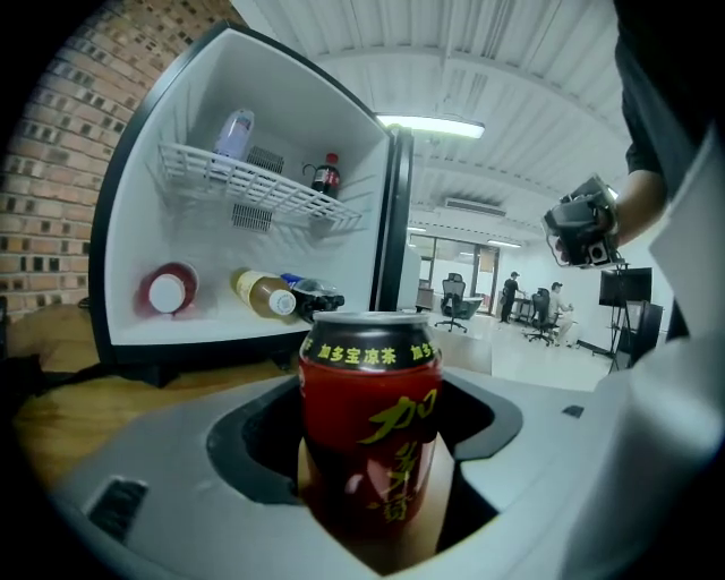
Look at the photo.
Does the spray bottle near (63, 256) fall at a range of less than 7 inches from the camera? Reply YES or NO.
I can't find the spray bottle in this picture.
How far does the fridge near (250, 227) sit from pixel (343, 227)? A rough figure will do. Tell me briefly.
Straight-line distance, pixel (343, 227) to the fridge near (250, 227): 9 inches.
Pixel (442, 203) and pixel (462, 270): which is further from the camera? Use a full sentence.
As for pixel (442, 203) and pixel (462, 270), the farther away is pixel (462, 270).
